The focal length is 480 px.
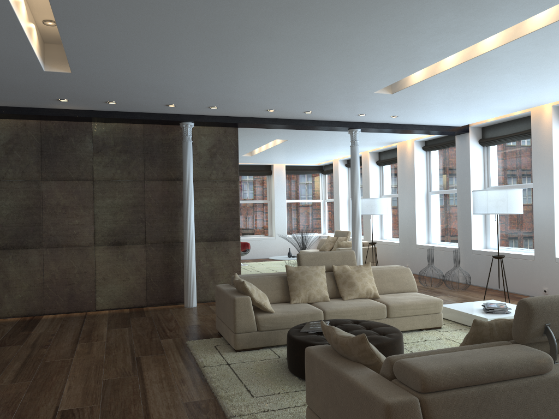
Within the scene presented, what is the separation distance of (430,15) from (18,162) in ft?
19.8

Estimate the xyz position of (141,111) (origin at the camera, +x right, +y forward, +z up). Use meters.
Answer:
(-2.05, 7.19, 1.45)

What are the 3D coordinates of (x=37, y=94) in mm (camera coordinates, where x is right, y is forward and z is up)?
(-3028, 6069, 1441)

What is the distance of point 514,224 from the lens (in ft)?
28.2

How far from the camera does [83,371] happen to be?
4.55 meters

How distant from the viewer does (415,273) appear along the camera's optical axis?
10879mm

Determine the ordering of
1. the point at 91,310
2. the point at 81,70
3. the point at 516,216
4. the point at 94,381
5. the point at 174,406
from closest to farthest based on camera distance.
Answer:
the point at 174,406
the point at 94,381
the point at 81,70
the point at 91,310
the point at 516,216

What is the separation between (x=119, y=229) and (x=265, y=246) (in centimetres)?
815

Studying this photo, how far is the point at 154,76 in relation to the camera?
5.37m

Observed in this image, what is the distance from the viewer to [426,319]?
571 cm

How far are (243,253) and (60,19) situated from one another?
9814 millimetres

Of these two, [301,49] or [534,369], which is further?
[301,49]

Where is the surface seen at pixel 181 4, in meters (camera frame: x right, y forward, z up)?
(-0.72, 3.56, 1.51)

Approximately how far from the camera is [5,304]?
7.02m

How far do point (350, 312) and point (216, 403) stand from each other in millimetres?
2130

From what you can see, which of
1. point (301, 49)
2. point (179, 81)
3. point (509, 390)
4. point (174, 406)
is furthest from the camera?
point (179, 81)

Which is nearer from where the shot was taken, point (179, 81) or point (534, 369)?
point (534, 369)

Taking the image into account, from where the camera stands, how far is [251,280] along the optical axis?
5.70 m

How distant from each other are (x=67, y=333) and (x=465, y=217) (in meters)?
7.15

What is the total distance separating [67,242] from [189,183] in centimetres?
202

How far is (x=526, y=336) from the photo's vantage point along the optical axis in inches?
106

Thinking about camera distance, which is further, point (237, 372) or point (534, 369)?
point (237, 372)

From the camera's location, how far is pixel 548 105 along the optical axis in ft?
24.5
